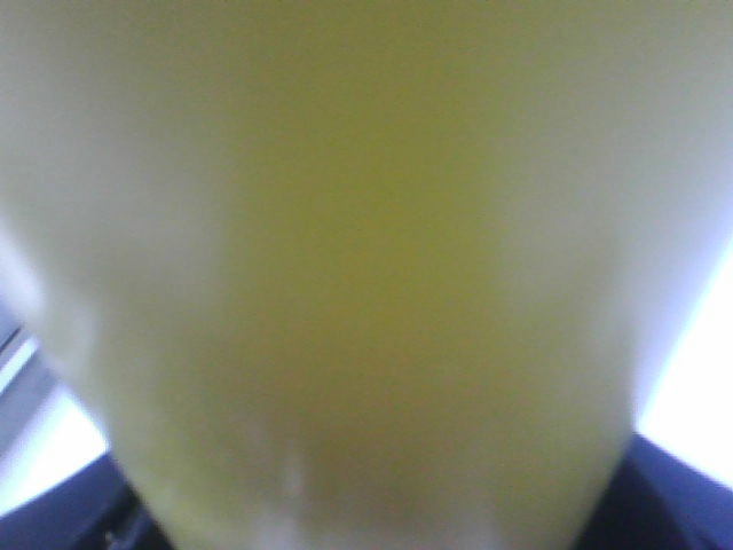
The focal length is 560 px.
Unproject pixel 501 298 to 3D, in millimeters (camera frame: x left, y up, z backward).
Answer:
(-19, -5, -78)

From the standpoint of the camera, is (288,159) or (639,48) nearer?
(288,159)

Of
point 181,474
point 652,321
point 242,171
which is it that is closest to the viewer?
point 242,171

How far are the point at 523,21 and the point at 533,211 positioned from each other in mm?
26

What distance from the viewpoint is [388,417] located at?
81mm

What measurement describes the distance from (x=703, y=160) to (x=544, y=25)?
69mm

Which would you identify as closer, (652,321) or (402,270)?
(402,270)

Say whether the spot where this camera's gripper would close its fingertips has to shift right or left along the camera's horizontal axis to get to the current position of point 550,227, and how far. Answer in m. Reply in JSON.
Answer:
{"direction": "right", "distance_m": 0.026}

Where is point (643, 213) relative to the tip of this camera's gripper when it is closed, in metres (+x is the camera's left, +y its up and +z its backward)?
(-0.060, 0.043, -0.011)

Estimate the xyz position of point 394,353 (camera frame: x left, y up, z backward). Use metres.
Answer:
(-0.005, -0.014, -0.083)

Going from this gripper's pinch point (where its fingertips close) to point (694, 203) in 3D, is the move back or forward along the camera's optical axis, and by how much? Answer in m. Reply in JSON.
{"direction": "forward", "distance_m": 0.018}

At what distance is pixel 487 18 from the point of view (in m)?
0.070

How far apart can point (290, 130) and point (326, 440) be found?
0.040 meters

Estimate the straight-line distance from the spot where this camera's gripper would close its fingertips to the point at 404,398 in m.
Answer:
0.037

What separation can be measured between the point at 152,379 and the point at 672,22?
0.303 feet

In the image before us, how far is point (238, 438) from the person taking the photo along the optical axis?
0.242 feet

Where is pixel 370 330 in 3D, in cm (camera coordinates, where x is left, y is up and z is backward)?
(-0.1, -1.1, -8.6)

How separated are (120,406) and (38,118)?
3.4 centimetres

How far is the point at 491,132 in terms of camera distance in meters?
0.073

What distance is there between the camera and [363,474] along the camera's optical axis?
0.237 feet

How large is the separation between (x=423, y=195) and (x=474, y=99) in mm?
13

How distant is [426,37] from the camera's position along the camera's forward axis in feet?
0.220

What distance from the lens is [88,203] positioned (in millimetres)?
57

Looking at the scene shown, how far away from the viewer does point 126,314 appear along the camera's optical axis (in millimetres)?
60

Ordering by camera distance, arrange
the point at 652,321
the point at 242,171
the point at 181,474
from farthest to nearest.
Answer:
the point at 652,321 → the point at 181,474 → the point at 242,171

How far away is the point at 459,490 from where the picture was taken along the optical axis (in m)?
0.075

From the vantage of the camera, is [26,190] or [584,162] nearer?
[26,190]
